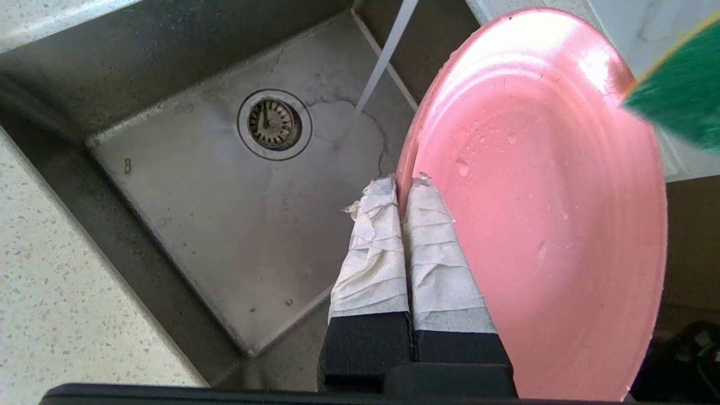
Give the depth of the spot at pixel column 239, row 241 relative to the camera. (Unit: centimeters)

Approx. 55 centimeters

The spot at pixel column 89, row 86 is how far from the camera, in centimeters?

Approx. 41 centimeters

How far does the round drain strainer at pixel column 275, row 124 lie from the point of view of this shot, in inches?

Approx. 23 inches

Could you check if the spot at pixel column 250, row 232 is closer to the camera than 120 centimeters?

Yes

